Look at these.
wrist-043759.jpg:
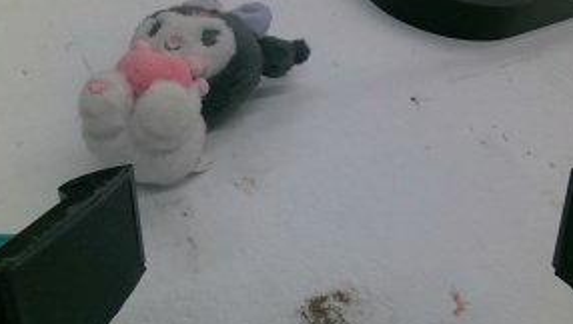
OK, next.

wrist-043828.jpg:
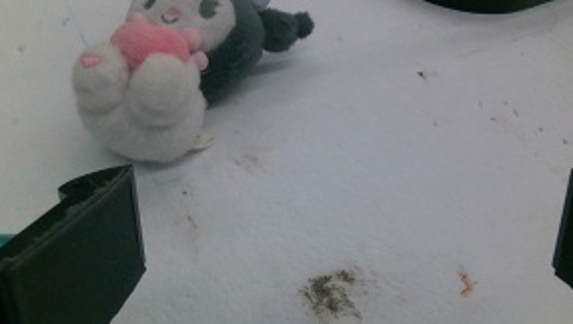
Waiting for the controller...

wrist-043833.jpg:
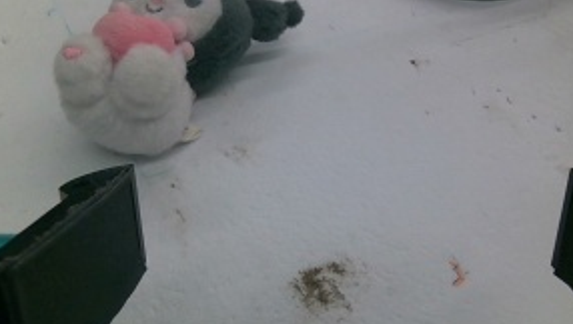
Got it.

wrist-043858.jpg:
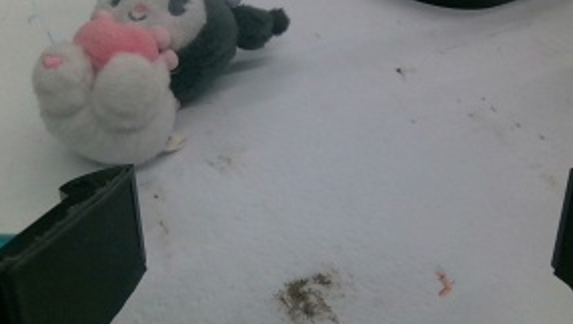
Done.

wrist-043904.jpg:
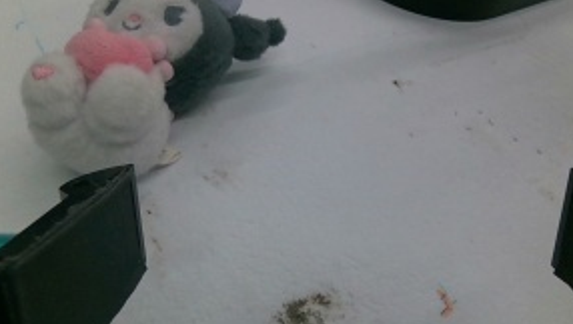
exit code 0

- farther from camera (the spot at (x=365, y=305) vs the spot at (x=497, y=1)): The spot at (x=497, y=1)
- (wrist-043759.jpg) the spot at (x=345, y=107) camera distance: 0.26 metres
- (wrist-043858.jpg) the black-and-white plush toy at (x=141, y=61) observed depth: 0.17 metres
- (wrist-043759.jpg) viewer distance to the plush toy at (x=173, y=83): 0.18 metres
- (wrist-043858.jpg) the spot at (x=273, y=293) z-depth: 0.16 metres
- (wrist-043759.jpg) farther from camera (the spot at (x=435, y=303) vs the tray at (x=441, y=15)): The tray at (x=441, y=15)
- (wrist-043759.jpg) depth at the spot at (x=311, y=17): 0.34 metres
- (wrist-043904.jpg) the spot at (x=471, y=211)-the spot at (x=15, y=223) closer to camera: The spot at (x=15, y=223)
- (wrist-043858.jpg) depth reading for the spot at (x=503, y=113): 0.25 metres
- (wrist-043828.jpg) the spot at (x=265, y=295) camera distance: 0.16 metres
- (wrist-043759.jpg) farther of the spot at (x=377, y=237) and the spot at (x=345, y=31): The spot at (x=345, y=31)
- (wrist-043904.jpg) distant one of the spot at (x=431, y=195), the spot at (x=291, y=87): The spot at (x=291, y=87)
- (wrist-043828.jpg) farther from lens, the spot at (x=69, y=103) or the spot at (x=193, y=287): The spot at (x=69, y=103)
